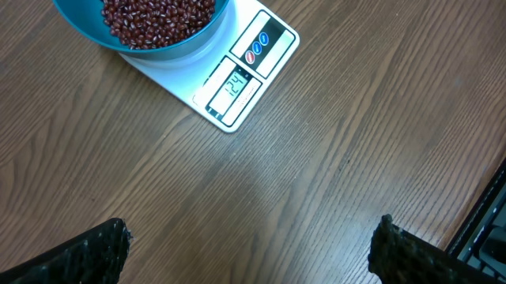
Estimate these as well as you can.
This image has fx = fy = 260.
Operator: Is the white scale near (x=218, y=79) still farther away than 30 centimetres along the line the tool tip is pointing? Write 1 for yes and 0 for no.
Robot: 0
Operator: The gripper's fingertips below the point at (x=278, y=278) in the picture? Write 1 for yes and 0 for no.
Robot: 0.
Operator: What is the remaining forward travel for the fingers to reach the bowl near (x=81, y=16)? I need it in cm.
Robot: Approx. 19.4 centimetres.
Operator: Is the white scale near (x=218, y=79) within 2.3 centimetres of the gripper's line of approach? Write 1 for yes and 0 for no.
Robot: 0
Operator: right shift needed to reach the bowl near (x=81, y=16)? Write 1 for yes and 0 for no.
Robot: 0
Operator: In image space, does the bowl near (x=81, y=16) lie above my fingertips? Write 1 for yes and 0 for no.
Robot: 1.
